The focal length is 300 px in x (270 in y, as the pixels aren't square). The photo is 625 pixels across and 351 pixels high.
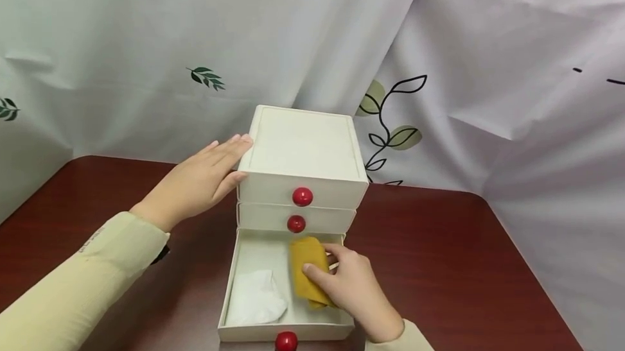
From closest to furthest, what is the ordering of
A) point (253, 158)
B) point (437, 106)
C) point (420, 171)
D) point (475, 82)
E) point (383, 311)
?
point (383, 311) < point (253, 158) < point (475, 82) < point (437, 106) < point (420, 171)

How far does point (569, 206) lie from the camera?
0.53 m

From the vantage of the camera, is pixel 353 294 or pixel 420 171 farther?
pixel 420 171

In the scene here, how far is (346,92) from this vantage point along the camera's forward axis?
55.6cm

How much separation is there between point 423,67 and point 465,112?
0.14 metres

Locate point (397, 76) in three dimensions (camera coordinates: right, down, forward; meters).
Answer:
(0.169, -0.219, 0.567)

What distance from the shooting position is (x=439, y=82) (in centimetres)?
55.1

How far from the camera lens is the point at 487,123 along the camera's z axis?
571 mm

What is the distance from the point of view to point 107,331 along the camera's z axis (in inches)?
16.88

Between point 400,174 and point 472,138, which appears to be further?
point 400,174

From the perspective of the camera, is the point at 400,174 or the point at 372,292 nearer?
the point at 372,292

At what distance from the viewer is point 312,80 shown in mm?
535

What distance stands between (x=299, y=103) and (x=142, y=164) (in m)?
0.39

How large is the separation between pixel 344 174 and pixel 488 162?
40.7cm

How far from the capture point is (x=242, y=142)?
448 mm

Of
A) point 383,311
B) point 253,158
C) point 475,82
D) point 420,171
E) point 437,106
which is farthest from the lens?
point 420,171

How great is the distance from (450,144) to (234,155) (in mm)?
484

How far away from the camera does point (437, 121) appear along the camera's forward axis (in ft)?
2.03

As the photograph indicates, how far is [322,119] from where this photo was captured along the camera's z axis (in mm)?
541

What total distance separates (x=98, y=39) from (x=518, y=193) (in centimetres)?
82.5

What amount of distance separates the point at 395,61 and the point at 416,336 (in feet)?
1.60

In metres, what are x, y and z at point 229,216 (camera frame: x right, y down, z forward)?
(-0.150, 0.081, 0.551)

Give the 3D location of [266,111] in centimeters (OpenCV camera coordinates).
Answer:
(-8.3, -13.0, 53.2)
